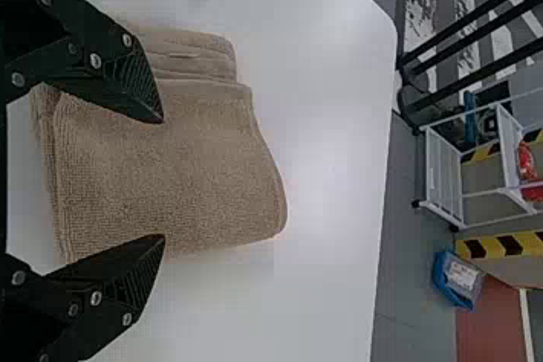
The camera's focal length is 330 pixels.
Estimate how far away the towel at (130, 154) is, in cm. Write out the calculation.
Physical size ~ 17.0 cm
Opposite edges: (44, 171), (257, 129)
Apparent size = sqrt((257 - 44)**2 + (171 - 129)**2) = 217 px
Depth = focal length * physical size / apparent size = 330 * 17.0 / 217 = 25.9 cm
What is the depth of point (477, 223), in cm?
197.2
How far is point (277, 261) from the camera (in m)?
0.344
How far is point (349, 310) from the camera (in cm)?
37.7
